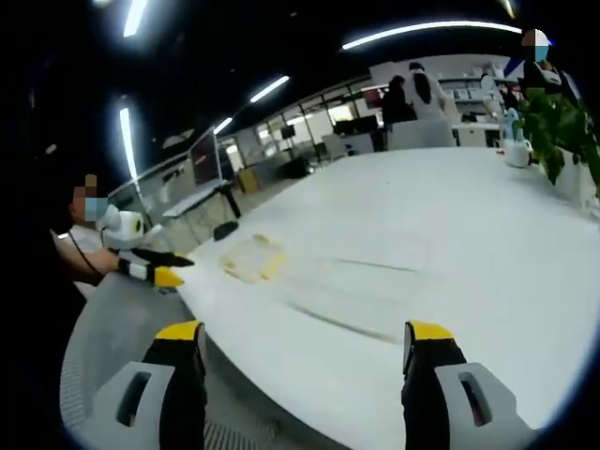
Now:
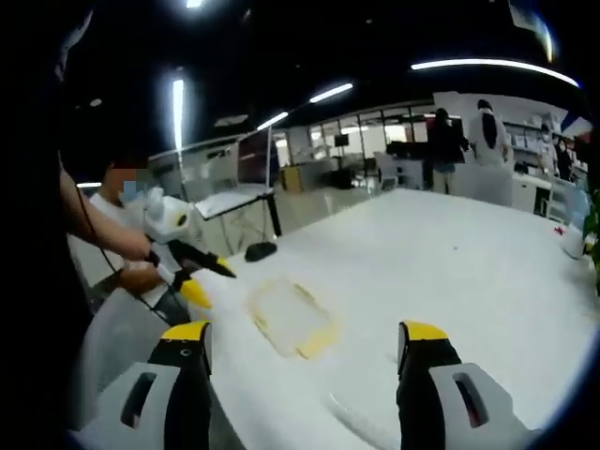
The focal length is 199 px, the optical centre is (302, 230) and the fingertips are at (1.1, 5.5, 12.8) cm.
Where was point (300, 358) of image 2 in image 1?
[263, 280]
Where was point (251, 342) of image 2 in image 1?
[224, 284]
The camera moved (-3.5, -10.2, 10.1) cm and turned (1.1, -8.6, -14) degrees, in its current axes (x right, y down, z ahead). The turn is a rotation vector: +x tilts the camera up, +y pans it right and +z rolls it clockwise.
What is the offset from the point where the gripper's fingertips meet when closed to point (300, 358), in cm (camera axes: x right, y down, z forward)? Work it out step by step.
Same point in image 1: (263, 280)
Lens distortion: too large to triangulate
Depth ≈ 24.3 cm
Right of the camera ≈ -0.3 cm
Down from the camera ≈ 18.3 cm
From the fingertips = (right, down, depth) − fingertips = (-0.3, 18.3, 24.3) − (1.1, 5.5, 12.8) = (-1.4, 12.8, 11.5) cm
Is that point where the fingertips would close? no
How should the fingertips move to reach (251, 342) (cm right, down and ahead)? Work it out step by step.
Same point in image 1: (224, 284)
Lens distortion: too large to triangulate
Depth ≈ 27.9 cm
Right of the camera ≈ -8.3 cm
Down from the camera ≈ 18.2 cm
From the fingertips = (right, down, depth) − fingertips = (-8.3, 18.2, 27.9) − (1.1, 5.5, 12.8) = (-9.4, 12.7, 15.1) cm
Is that point where the fingertips would close? no
